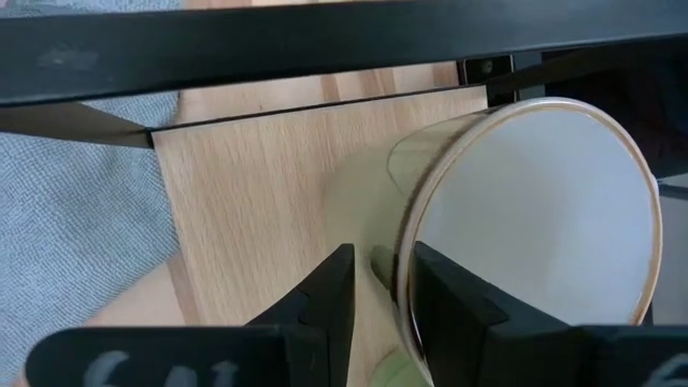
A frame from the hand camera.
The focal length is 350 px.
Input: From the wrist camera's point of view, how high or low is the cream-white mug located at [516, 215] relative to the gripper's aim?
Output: Move 0.1in up.
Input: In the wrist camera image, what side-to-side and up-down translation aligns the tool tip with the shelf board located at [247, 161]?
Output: I'd say 2.5in to the left and 0.4in up.
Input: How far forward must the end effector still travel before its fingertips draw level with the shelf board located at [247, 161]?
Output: Looks like 3.4in.
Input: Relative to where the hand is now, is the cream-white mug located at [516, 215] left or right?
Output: Hmm, right.
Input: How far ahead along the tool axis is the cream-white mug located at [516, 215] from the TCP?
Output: 1.1in more.
